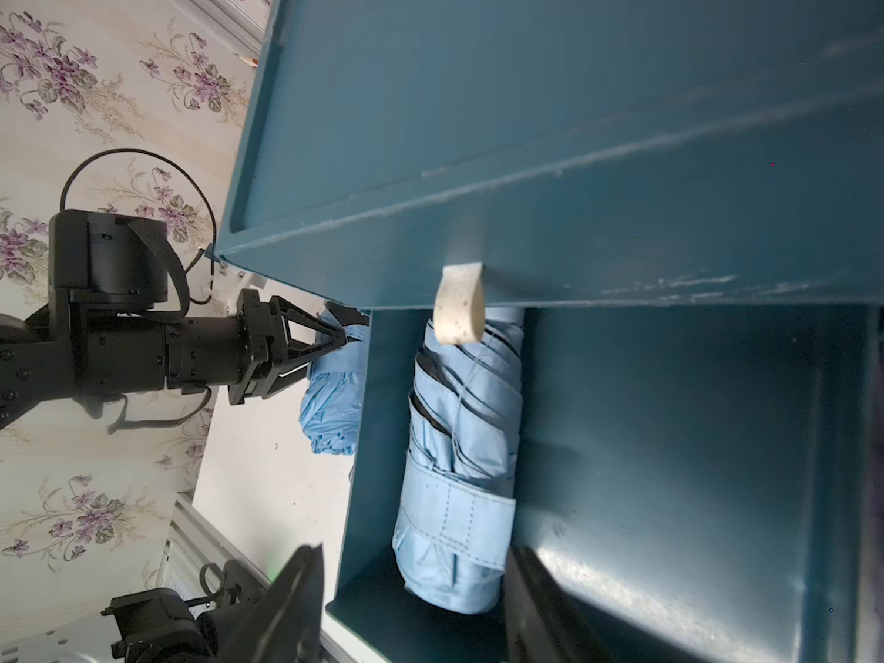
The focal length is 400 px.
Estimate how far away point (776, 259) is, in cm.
7.7
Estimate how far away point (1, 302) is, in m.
0.496
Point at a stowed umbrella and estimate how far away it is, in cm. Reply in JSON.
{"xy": [460, 455], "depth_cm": 18.5}
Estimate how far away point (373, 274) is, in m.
0.133
